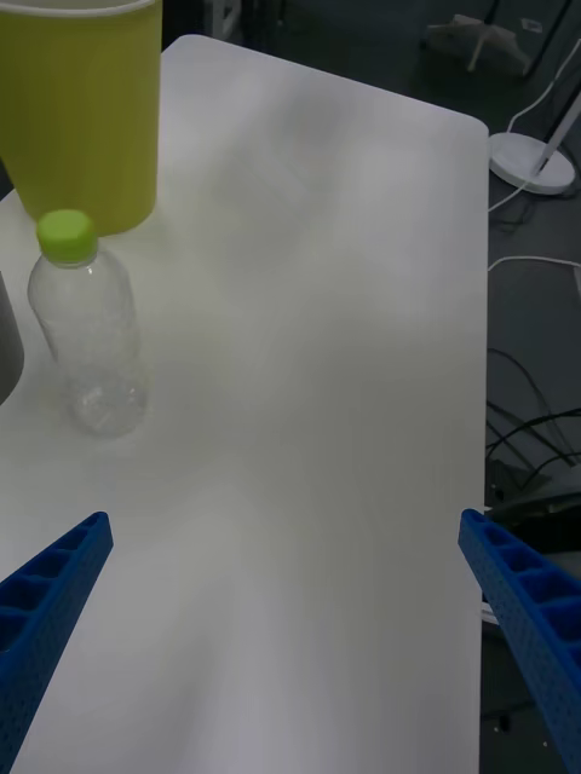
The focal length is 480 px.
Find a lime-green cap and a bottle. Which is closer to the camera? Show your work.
Lime-green cap: pixel (59, 235), depth ~ 26.1 cm
Bottle: pixel (85, 307), depth ~ 29.2 cm
Depths: 26.1 < 29.2
Closer to the camera: lime-green cap
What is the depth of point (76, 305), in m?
0.289
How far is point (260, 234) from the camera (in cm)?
60.4
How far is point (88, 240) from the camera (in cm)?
27.1
